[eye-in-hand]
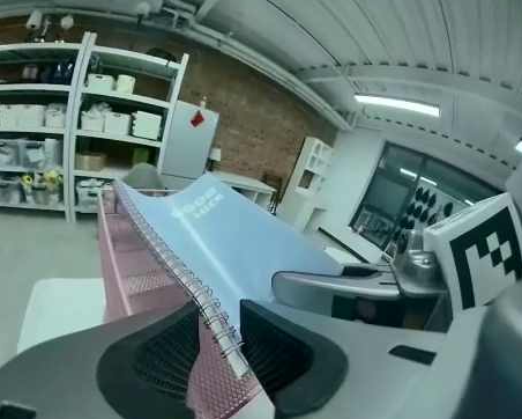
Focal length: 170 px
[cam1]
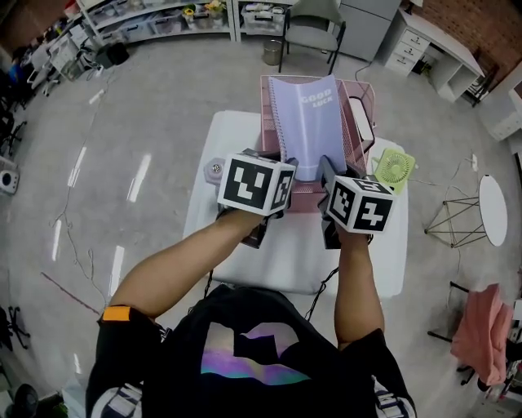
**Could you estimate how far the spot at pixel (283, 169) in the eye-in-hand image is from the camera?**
12.1 ft.

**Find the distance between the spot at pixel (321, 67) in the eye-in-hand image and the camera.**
8.0 ft.

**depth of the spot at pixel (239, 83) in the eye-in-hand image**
7.9 ft.

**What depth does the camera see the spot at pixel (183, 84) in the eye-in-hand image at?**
6.4 ft.

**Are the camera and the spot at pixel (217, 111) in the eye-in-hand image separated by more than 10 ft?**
No.

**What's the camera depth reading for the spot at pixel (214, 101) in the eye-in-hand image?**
7.6 ft.

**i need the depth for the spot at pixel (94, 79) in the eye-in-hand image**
3.1 ft.

